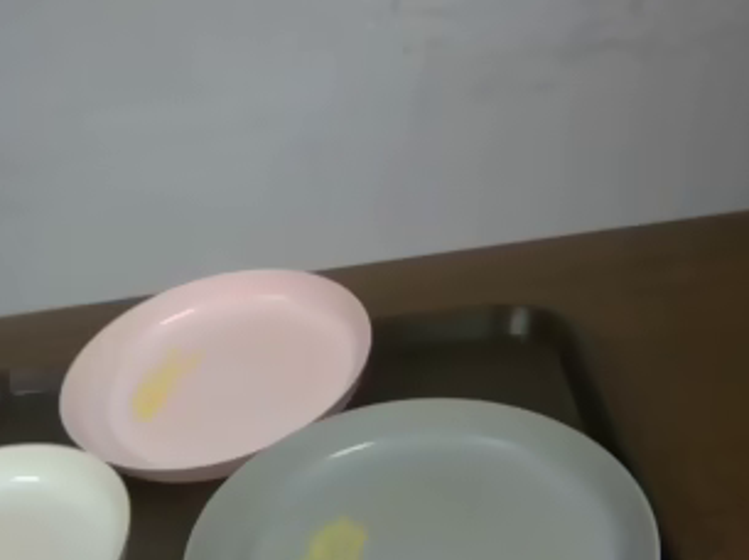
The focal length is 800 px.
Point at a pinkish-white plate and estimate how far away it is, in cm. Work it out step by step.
Position in the image: (227, 362)
Opposite edges: (82, 447), (348, 293)
Apparent span = √((348 − 82)² + (447 − 293)²) = 307 px
Physical span ≈ 18.5 cm
Depth = focal length × physical span / apparent span = 800 × 18.5 / 307 = 48.2 cm
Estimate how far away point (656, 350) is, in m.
0.439
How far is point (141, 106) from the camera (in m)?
0.592
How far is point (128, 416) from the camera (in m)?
0.475
